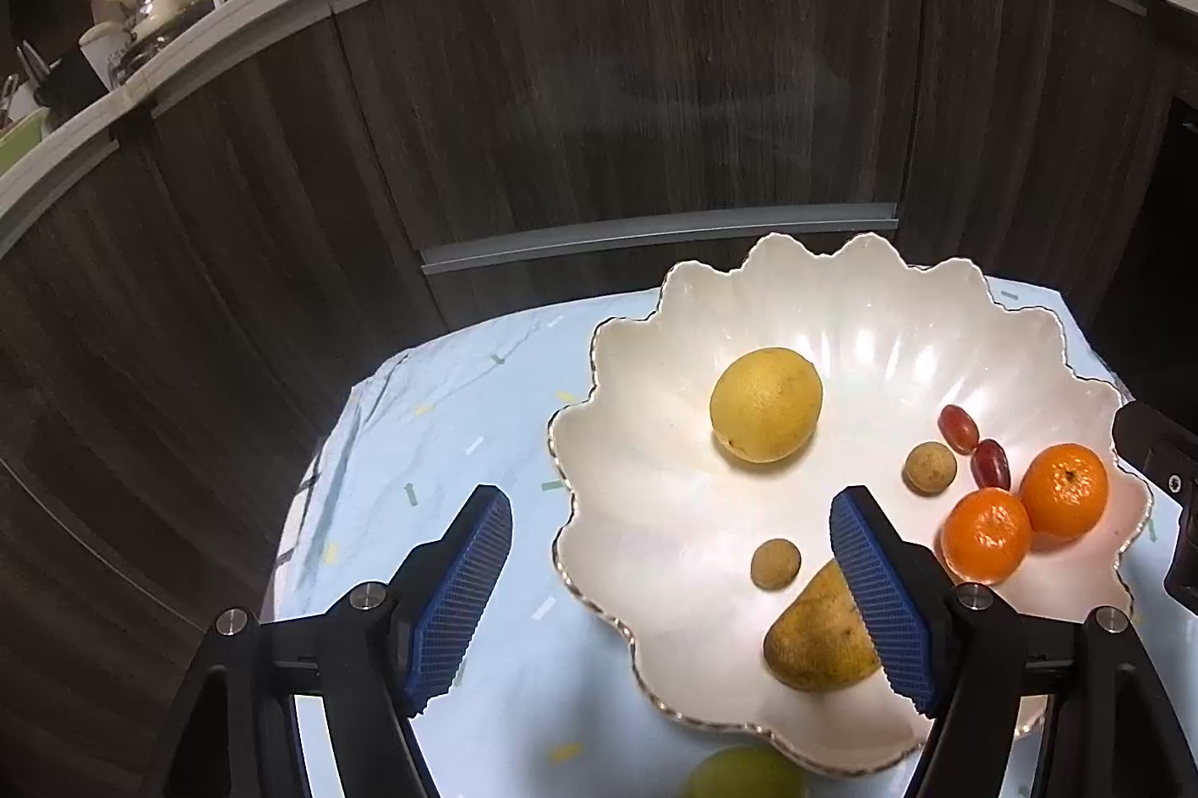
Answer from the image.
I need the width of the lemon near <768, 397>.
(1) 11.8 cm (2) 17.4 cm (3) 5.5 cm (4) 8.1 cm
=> 3
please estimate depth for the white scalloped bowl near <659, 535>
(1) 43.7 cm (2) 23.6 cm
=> 2
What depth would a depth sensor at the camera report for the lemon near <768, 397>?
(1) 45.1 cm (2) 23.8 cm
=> 2
